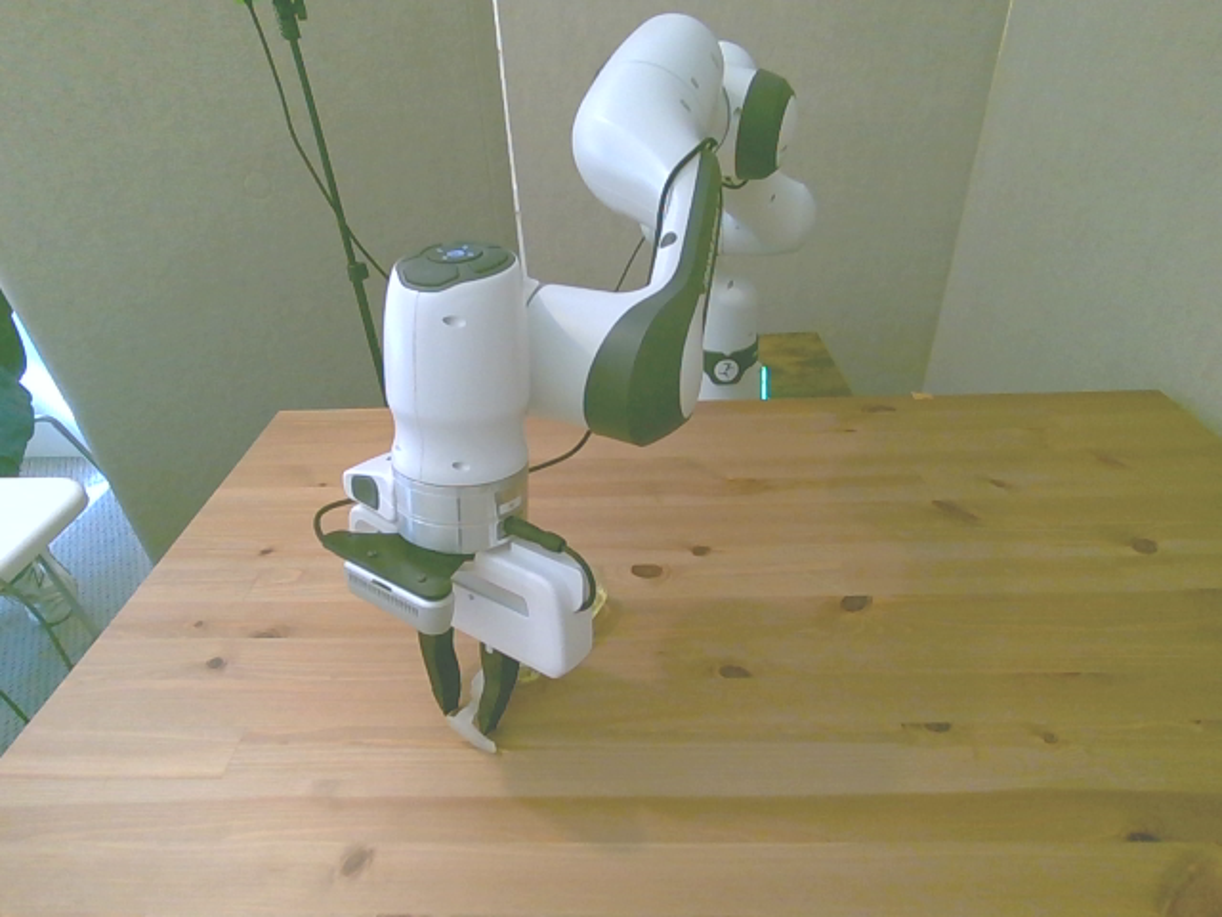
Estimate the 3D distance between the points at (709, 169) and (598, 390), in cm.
20.9
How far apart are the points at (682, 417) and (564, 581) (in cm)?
13.2
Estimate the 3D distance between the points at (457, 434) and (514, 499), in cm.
6.3
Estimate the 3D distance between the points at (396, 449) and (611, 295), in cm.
17.2
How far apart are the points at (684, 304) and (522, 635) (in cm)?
23.8
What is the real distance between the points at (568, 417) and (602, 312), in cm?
7.4
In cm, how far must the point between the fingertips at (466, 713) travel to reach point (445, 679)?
3.1
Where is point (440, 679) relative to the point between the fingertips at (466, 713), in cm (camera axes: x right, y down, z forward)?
-2.0, -2.8, -0.4
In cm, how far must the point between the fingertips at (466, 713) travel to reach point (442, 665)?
4.3
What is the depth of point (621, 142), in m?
0.575
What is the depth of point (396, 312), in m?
0.417
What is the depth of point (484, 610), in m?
0.494
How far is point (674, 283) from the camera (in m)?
0.499
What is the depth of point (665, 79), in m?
0.592
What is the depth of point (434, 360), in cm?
41.5
